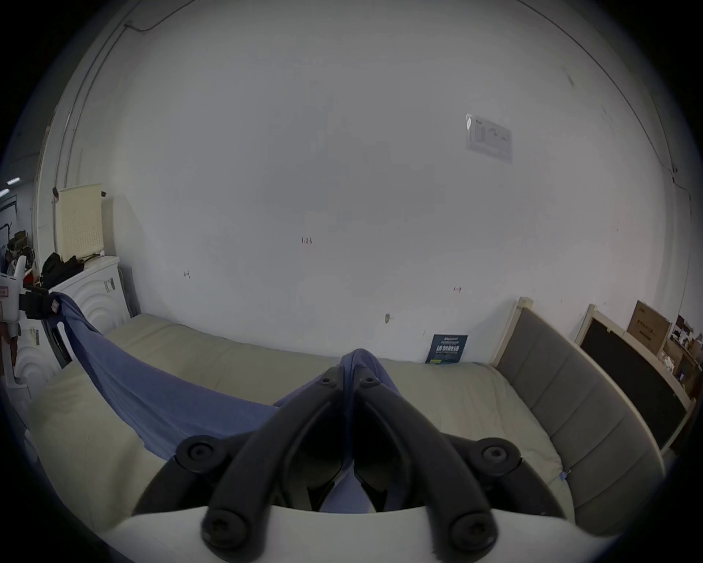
[request] Estimate the true distance between point <196, 383> and point <453, 376>. (Unit: centimetres)
[reply] A string stretched from point <196, 383> to point <453, 376> would measure 98.8cm.
[request] Compare the depth of point <405, 109> and point <453, 376>. Which is farther?
[reply] Of point <405, 109> and point <453, 376>, the one sitting further away is point <453, 376>.
[request] Point <490, 420> — depth in centimetres?
[reply] Along the camera's viewing axis, point <490, 420> is 48.9cm out.
[request] Depth reading at point <196, 383> in centimetres?
[reply] The distance from the camera to point <196, 383> is 54.5cm.
[request] Camera distance of point <448, 197> in centimetres?
[reply] The camera is separated from point <448, 197> by 66.6cm.
[request] Say the depth of point <386, 176>. (Unit: centimetres)
[reply] Point <386, 176> has a depth from the camera of 65.8cm.
[request] Estimate the real-world distance between point <490, 420> and point <448, 197>. (Unit: centimetres)
[reply] As the crow flies, point <490, 420> to point <448, 197> is 79.5cm.
